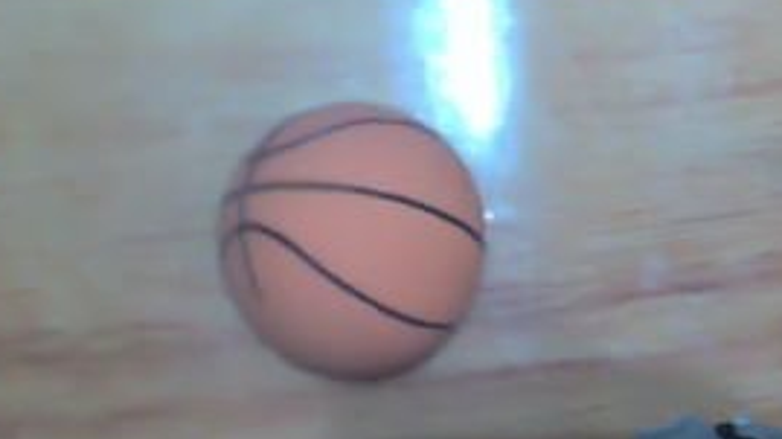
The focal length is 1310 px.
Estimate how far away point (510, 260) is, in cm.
33.1
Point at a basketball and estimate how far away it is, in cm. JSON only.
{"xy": [350, 207], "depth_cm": 27.4}
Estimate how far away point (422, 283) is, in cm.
28.1
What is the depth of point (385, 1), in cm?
33.4
